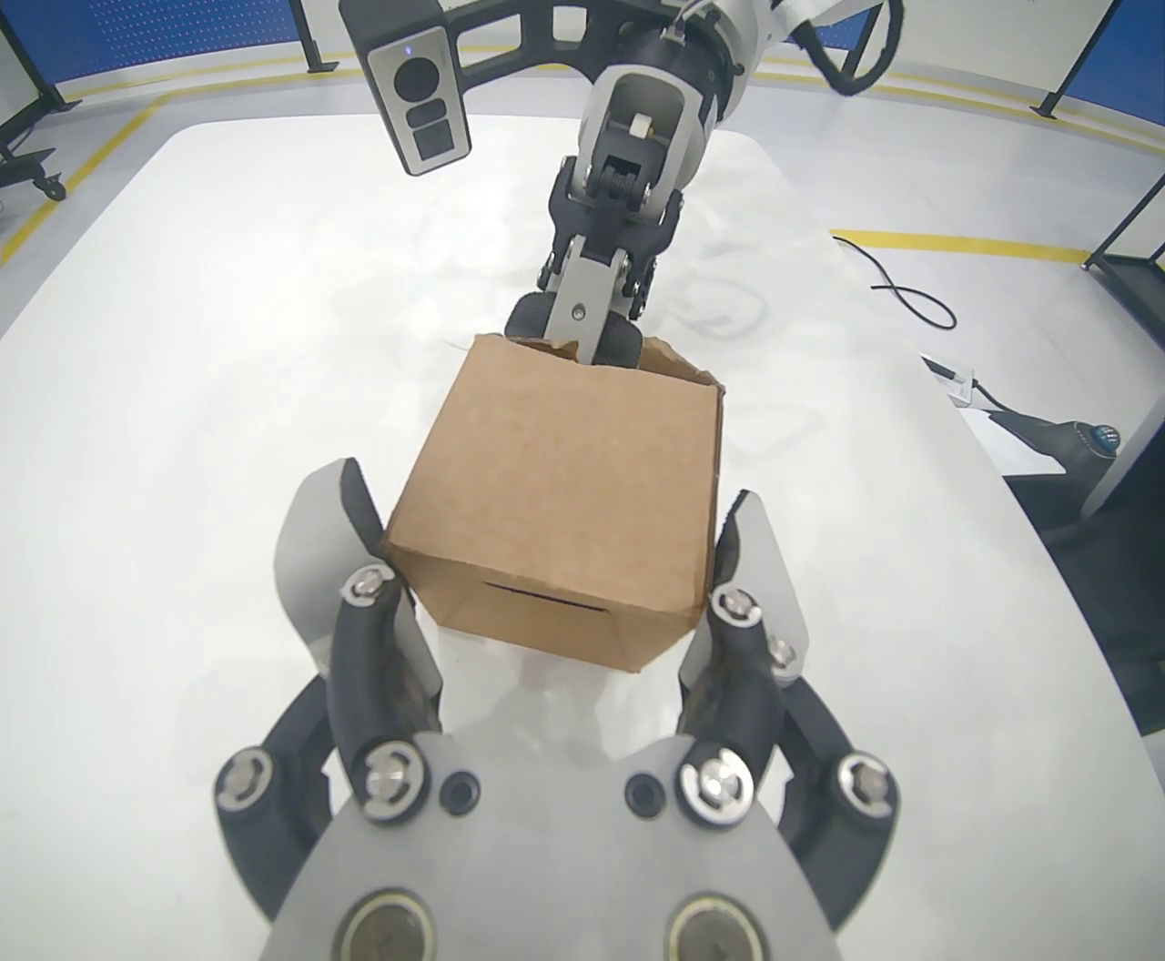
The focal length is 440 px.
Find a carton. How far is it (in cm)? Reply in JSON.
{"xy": [564, 492], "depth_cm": 10.8}
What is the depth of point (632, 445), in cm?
11.7
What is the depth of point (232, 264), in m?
0.28
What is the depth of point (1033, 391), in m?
1.10
